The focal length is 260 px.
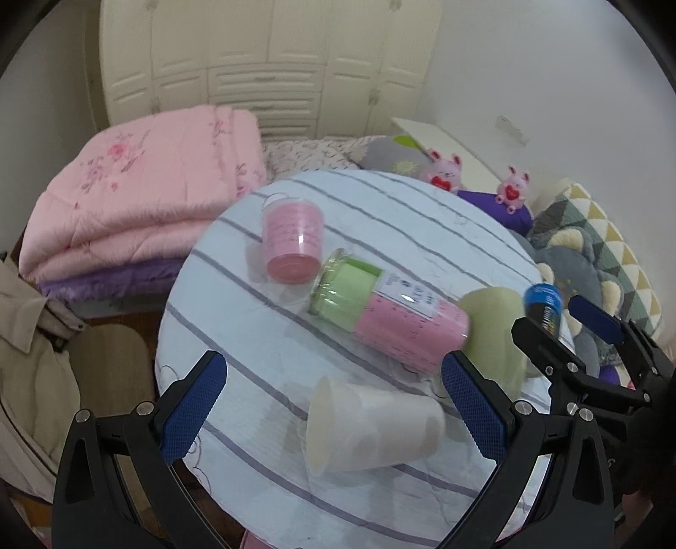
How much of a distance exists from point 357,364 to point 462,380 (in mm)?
141

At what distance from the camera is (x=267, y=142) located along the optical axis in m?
1.689

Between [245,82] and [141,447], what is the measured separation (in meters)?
1.888

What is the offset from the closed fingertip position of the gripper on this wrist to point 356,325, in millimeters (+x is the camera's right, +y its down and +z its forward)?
(19, 3, 74)

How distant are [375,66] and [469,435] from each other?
80.05 inches

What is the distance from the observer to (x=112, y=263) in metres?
0.569

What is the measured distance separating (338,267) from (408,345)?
0.273 feet

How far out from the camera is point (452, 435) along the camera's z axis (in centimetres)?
18.6

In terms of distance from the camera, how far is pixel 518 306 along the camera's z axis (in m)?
0.201

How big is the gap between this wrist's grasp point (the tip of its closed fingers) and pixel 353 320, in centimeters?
7.4

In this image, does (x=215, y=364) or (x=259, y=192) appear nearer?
(x=215, y=364)

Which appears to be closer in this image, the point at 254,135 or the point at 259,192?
the point at 259,192

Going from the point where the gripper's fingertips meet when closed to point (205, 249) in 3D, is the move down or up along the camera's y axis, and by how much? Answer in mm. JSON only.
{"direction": "up", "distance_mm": 67}

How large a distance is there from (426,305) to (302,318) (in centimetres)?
11.3

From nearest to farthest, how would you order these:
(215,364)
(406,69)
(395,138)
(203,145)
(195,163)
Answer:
(215,364), (195,163), (203,145), (395,138), (406,69)

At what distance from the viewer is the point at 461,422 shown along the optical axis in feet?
0.639

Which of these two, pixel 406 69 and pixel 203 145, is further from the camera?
pixel 406 69

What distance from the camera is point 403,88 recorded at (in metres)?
1.544

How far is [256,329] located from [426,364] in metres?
0.151

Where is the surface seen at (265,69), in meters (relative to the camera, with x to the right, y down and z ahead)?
(-0.434, -1.353, 1.249)

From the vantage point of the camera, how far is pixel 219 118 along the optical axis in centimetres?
98.0

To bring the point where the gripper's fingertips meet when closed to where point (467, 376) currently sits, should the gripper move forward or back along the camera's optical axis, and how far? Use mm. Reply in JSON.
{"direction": "back", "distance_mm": 45}

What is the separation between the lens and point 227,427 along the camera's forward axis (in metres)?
0.168

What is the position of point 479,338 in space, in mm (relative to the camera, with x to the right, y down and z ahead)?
(128, 53, 196)

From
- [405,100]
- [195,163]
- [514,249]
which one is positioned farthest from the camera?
[405,100]

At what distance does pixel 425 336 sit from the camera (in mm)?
188

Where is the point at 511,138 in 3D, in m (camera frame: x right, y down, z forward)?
(0.951, -0.737, 0.988)
